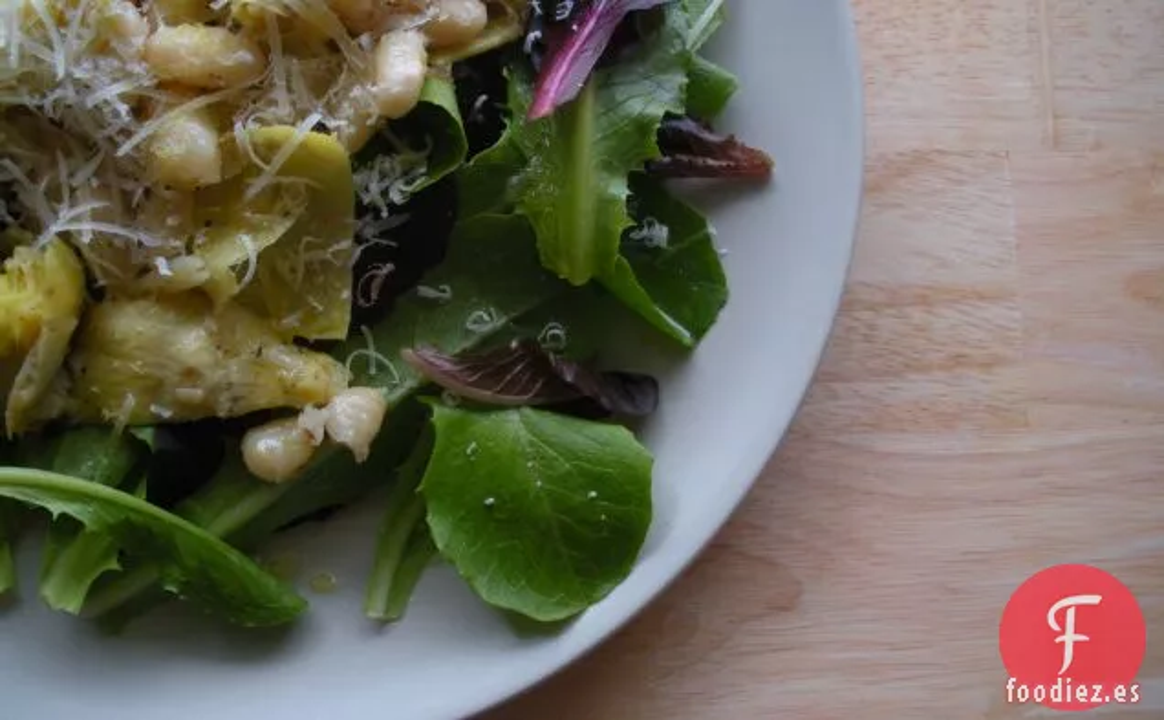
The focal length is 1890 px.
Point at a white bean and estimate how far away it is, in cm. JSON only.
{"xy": [204, 55], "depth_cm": 30.4}
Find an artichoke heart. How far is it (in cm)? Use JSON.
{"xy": [189, 365], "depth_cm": 31.0}
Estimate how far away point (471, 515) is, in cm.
31.4
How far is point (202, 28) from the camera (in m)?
0.305
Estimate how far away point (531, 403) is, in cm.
32.0
